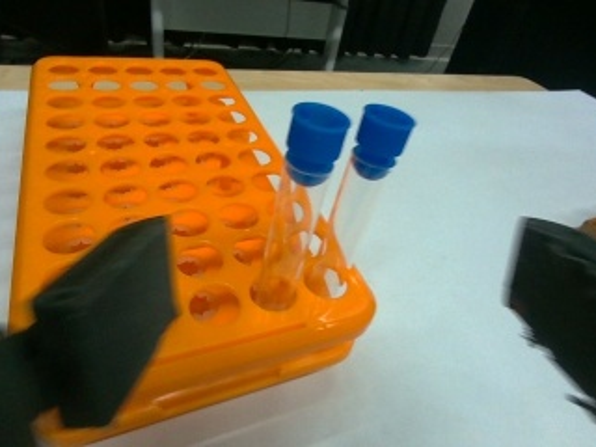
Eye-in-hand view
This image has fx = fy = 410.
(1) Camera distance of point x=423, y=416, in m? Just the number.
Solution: 0.178
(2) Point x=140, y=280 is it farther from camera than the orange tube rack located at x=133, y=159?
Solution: no
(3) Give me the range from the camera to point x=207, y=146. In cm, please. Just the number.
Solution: 22.3
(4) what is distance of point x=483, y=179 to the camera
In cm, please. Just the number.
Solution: 34.9
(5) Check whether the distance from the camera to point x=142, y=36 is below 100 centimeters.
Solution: no
